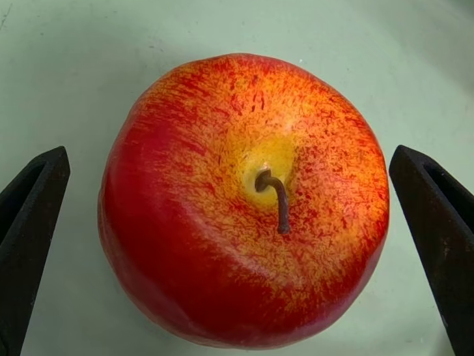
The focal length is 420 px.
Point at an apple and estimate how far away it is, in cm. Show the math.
Position in the image: (240, 201)
Opposite edges: (112, 145), (377, 263)
Size in the image = √((377 − 112)² + (263 − 145)²) = 290 px
Actual size ≈ 6.8 cm
Depth = focal length × actual size ÷ size in the image = 420 × 6.8 ÷ 290 = 9.8 cm
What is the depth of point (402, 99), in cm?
18.7
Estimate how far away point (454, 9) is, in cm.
20.2
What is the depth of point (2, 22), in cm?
15.9
